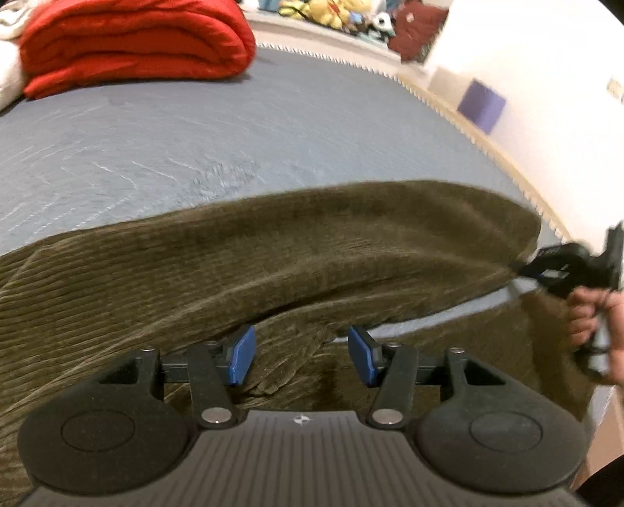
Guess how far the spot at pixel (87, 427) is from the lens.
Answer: 44 mm
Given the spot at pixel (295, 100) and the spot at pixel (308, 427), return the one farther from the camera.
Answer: the spot at pixel (295, 100)
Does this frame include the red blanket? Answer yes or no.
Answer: yes
